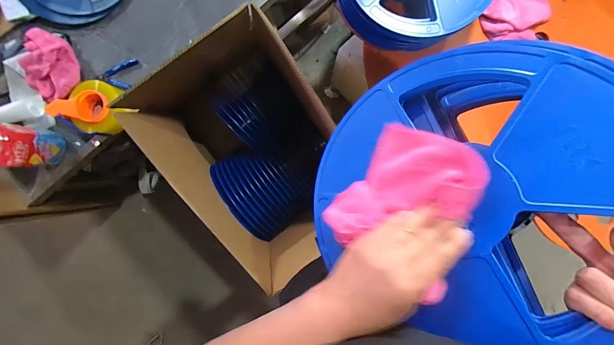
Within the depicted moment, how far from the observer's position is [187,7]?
733 millimetres

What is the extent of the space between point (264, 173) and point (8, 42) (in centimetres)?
70.9

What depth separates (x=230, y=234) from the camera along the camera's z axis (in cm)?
74.2

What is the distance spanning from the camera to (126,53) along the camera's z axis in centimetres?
72.8

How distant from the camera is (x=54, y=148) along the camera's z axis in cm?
70.0

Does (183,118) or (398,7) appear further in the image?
(183,118)

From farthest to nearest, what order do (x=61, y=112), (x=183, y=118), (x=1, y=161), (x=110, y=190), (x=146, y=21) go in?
(x=110, y=190) > (x=183, y=118) > (x=146, y=21) > (x=61, y=112) > (x=1, y=161)

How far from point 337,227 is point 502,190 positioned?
0.161 m

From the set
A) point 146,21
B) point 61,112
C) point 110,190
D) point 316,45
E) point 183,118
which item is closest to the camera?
point 61,112

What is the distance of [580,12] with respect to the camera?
2.270 ft

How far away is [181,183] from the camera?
0.649 metres

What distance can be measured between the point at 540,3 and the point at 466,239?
732 mm

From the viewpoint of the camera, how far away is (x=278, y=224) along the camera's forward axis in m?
0.914

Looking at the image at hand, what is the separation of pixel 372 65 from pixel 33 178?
3.076 ft

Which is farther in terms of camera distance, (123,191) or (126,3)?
(123,191)

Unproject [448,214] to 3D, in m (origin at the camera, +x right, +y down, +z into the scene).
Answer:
(0.136, 0.040, 0.270)

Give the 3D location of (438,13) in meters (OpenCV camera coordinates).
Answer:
(0.265, -0.319, 0.565)

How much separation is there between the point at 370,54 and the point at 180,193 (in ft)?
1.844

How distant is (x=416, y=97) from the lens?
13.48 inches

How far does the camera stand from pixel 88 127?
680mm

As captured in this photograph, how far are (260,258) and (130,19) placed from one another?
2.384ft

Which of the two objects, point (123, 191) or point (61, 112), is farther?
point (123, 191)

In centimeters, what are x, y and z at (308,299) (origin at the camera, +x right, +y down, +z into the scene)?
(0.2, 12.5, 27.7)
